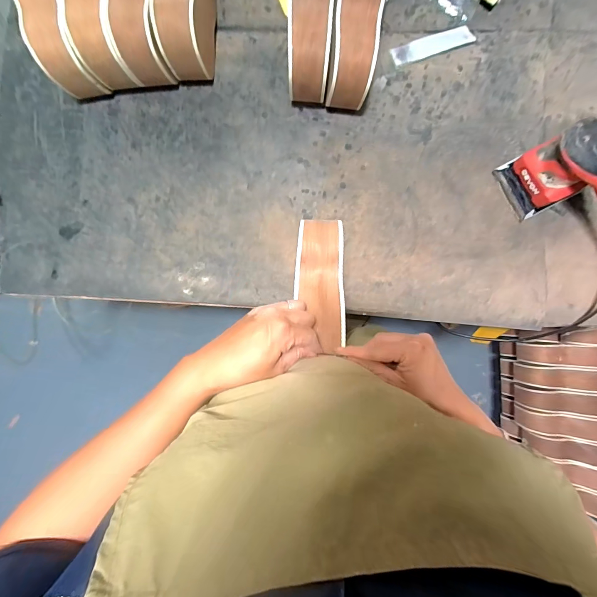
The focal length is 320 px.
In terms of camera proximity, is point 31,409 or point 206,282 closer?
point 206,282

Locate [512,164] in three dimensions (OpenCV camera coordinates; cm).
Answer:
(37.5, -23.5, 55.2)

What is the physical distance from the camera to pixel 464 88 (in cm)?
58.3

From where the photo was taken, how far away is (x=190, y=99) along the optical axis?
0.591m

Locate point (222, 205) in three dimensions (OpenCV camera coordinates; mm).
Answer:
(-140, -172, 580)

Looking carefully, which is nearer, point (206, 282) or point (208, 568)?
point (208, 568)

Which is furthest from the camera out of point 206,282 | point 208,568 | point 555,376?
point 555,376

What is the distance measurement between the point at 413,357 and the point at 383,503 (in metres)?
0.206

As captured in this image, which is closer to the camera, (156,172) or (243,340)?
(243,340)

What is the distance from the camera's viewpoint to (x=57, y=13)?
0.467m

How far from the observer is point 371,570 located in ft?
0.453

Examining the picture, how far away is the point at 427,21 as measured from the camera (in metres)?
0.597

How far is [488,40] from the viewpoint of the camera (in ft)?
1.936

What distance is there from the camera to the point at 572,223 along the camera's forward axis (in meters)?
0.565

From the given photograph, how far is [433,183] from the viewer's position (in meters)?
0.581

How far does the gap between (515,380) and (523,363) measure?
67 millimetres

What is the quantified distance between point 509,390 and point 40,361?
1.935 metres

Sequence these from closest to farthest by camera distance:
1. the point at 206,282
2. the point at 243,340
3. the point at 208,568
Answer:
1. the point at 208,568
2. the point at 243,340
3. the point at 206,282

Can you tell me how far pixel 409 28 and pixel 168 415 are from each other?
764 millimetres

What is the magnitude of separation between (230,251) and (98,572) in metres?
0.476

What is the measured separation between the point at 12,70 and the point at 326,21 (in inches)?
23.71

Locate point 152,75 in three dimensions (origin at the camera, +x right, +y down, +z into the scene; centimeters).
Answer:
(-24.5, -37.3, 52.8)

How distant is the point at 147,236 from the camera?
1.893 ft
